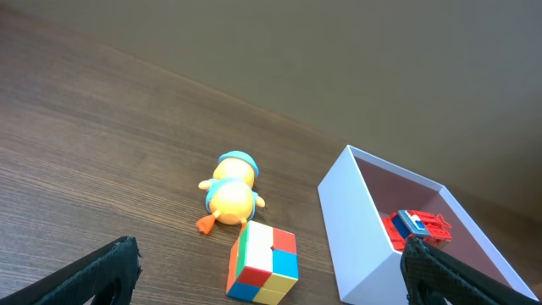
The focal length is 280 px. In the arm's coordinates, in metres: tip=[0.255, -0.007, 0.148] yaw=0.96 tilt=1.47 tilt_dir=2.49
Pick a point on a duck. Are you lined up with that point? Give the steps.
Duck: at (230, 191)
Going straight down, the gripper lands: below the picture
Error right in the picture ≈ 0.007 m
Error up in the picture ≈ 0.165 m
Picture right, in the arm's axes = (cos(yaw), sin(yaw)) = (cos(0.96), sin(0.96)) = (0.574, 0.819)
Picture up, in the arm's axes = (-sin(yaw), cos(yaw)) = (-0.819, 0.574)
Move = error right · picture right + error up · picture up = 0.007 · (0.574, 0.819) + 0.165 · (-0.819, 0.574) = (-0.131, 0.100) m
Goal = tip + move = (0.255, -0.007) + (-0.131, 0.100) = (0.124, 0.093) m
Length of the move = √((-0.131)² + 0.100²) = 0.165 m
Lined up (within 0.02 m)? 0.165 ≥ 0.02, so no
